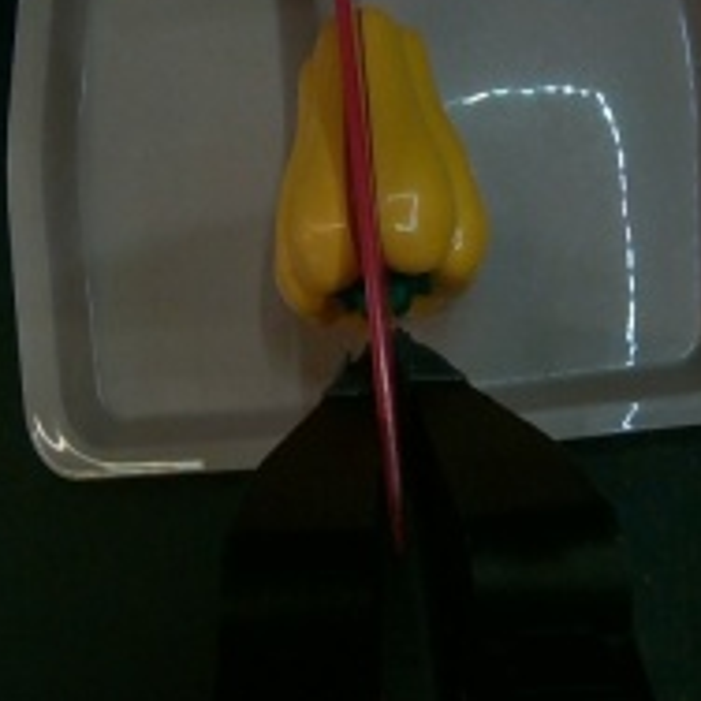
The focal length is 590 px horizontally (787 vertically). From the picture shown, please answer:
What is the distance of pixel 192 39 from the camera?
19.4cm

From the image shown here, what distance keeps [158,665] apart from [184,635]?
0.034ft

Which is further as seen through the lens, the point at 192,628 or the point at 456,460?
the point at 192,628

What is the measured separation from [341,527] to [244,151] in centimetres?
13.3

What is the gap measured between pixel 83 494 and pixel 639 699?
16.6 cm

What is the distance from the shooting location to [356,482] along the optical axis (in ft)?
0.281

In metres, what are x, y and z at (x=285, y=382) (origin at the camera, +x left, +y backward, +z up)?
(0.020, -0.177, -0.007)

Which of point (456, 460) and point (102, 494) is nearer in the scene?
point (456, 460)

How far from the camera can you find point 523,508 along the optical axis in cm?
7.9

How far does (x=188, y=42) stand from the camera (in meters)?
0.194

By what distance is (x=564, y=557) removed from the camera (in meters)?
0.073

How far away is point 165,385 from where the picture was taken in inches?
7.24

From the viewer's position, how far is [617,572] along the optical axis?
0.238ft

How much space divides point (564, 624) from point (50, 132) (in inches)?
7.44

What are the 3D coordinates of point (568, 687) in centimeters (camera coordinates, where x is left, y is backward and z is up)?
(-2.6, -7.1, -3.0)

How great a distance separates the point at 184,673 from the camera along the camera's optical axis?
178 millimetres

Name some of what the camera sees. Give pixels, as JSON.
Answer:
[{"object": "squash", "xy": [378, 169]}]

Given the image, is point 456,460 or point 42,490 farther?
point 42,490
